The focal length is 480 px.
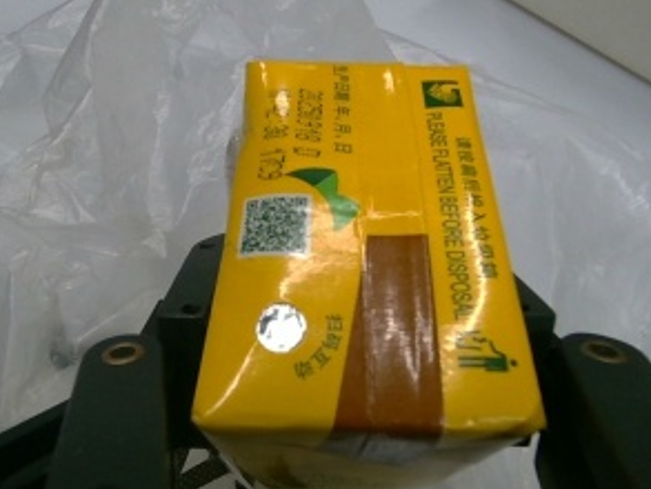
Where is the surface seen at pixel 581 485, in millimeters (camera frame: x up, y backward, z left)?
(-31, -65, -33)

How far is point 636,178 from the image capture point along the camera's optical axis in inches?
8.68

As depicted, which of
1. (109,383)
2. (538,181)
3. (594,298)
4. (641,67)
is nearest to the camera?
(109,383)

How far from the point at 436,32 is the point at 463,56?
0.023 m

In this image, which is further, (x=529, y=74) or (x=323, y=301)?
(x=529, y=74)

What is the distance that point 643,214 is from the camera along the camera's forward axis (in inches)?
8.25

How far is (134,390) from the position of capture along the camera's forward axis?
2.40 inches

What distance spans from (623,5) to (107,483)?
0.290m

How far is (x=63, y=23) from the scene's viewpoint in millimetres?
201

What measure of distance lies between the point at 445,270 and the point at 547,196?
0.166 m

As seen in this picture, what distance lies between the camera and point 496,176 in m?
0.215

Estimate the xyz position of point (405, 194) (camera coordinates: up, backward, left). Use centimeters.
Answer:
(0.7, -7.2, -1.2)

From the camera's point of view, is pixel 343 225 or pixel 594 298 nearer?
pixel 343 225

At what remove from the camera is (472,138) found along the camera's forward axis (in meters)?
0.079

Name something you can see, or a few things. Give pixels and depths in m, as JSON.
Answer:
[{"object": "yellow drink carton", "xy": [363, 265], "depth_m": 0.065}]

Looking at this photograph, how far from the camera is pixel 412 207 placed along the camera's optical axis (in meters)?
0.071

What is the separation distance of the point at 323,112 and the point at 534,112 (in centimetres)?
19.5

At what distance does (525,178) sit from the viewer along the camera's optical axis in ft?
0.708
